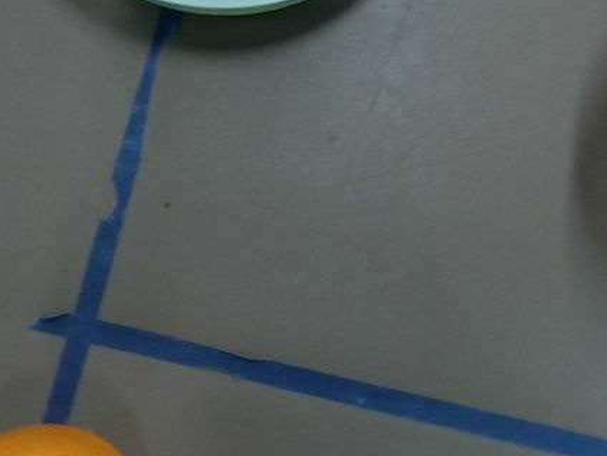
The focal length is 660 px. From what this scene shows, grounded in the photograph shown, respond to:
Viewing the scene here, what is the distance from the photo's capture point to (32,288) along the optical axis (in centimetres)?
25.9

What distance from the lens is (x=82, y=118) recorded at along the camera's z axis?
276mm

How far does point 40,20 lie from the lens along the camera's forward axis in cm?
28.4

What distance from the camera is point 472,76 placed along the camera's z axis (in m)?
0.294

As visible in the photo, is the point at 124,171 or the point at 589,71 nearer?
the point at 124,171

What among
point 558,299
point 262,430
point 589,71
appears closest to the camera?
point 262,430

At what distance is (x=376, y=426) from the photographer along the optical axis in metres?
0.259

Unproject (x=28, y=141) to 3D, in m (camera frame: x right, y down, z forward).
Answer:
(-0.115, -0.036, 0.272)

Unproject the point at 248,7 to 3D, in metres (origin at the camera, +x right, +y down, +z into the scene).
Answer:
(-0.023, -0.091, 0.278)

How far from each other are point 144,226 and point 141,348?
50 millimetres

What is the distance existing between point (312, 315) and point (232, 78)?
0.350ft

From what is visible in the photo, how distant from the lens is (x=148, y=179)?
27.3 centimetres

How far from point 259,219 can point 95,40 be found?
106mm

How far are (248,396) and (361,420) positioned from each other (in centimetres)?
4.5

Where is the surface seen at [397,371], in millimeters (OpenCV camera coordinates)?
(37, 57, 264)

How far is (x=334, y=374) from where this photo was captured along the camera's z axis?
26.2cm

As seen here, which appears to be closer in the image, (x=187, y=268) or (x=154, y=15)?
(x=187, y=268)

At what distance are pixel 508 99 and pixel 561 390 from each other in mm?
122

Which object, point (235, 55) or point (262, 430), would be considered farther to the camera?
point (235, 55)

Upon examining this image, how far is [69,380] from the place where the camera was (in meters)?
0.253

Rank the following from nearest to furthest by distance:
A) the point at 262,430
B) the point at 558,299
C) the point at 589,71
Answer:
the point at 262,430, the point at 558,299, the point at 589,71

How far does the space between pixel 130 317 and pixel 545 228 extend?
0.569ft

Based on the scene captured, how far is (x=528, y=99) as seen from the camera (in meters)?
0.293
